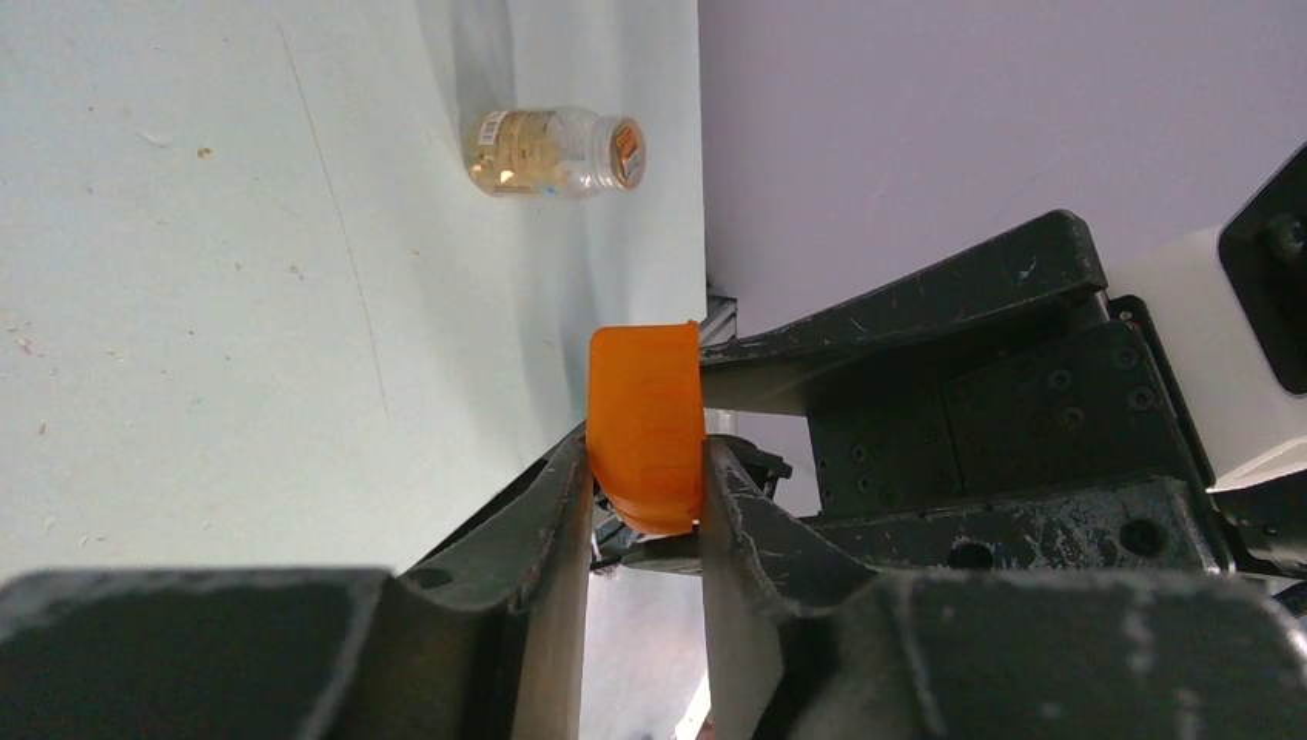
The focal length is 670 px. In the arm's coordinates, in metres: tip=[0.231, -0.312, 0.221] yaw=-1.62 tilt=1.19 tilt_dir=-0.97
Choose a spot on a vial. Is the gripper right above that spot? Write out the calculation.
Vial: at (555, 153)
Spot straight below the gripper: (134, 354)
Error right in the image: about 0.184 m
Error up in the image: about 0.075 m
Image right, in the arm's axes = (cos(yaw), sin(yaw)) = (cos(-1.62), sin(-1.62)) = (-0.049, -0.999)
Image up, in the arm's axes = (-sin(yaw), cos(yaw)) = (0.999, -0.049)
Move = error right * image right + error up * image up = 0.184 * (-0.049, -0.999) + 0.075 * (0.999, -0.049) = (0.066, -0.187) m
New position = tip + move = (0.231, -0.312) + (0.066, -0.187) = (0.297, -0.499) m
Length of the move = sqrt(0.066^2 + (-0.187)^2) = 0.198 m
Lined up (within 0.02 m)? 0.198 >= 0.02, so no
